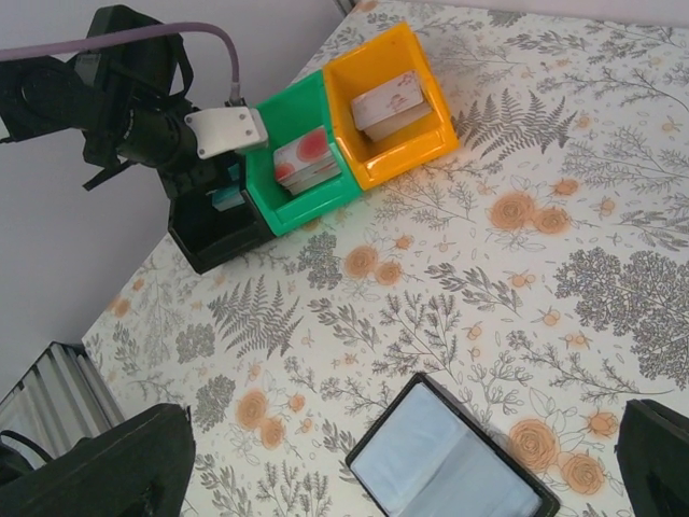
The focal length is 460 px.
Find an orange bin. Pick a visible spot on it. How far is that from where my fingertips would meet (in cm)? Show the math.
Where the fingertips would meet: at (409, 427), depth ~ 9.5 cm
Orange bin: at (387, 56), depth ~ 57.0 cm
Forward = object depth - fingertip depth = 57.0 - 9.5 = 47.5 cm
Right of the fingertips ~ -1.8 cm
Down from the fingertips ~ -28.9 cm
Total distance = sqrt(forward**2 + right**2 + down**2) = sqrt(47.5**2 + (-1.8)**2 + (-28.9)**2) = 55.6 cm
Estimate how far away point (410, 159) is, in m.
0.510
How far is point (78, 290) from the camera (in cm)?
69.1
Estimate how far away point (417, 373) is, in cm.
42.5
